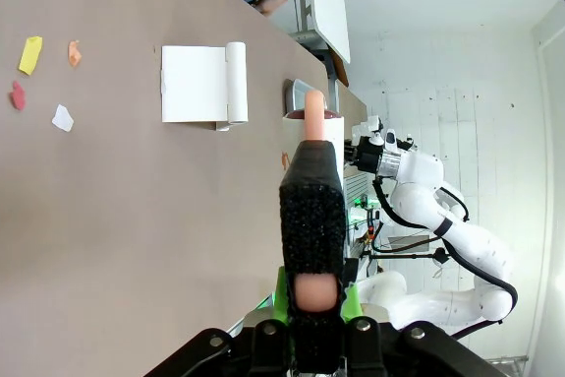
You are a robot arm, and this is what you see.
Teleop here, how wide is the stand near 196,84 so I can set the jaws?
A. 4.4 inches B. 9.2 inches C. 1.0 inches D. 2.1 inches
A.
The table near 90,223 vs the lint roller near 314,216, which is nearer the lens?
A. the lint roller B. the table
A.
